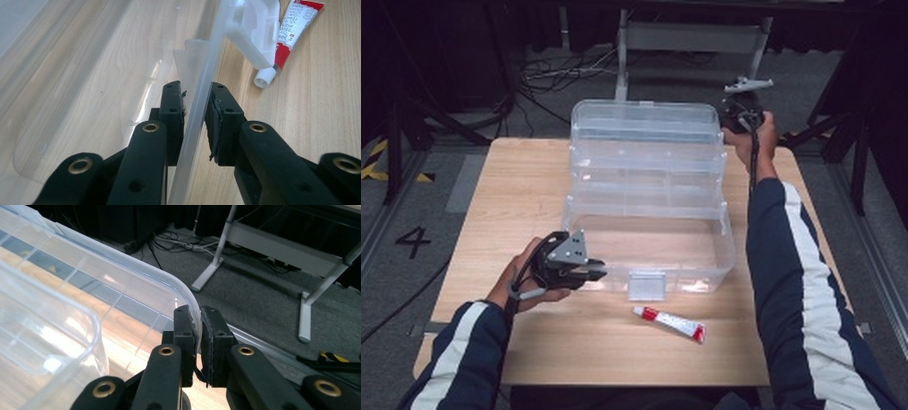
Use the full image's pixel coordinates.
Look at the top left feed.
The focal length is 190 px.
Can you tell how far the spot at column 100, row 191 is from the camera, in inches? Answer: Approximately 2.4 inches.
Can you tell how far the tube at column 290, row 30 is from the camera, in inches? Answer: Approximately 7.7 inches.
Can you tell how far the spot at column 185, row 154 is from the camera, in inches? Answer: Approximately 3.3 inches.
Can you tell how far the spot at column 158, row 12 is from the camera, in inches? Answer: Approximately 10.0 inches.
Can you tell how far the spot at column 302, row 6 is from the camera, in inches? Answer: Approximately 8.5 inches.
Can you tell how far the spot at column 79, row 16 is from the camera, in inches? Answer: Approximately 10.5 inches.
